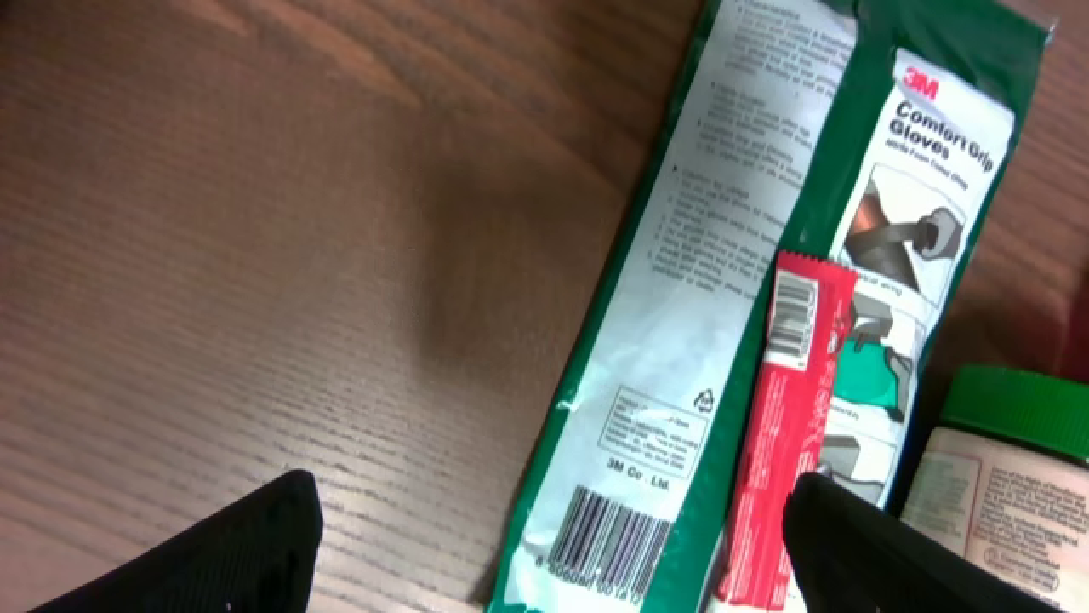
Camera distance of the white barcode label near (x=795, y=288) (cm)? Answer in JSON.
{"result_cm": 19.5}
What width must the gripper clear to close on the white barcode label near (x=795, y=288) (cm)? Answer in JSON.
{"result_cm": 1.5}
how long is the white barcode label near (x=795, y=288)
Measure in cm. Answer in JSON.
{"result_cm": 3.1}
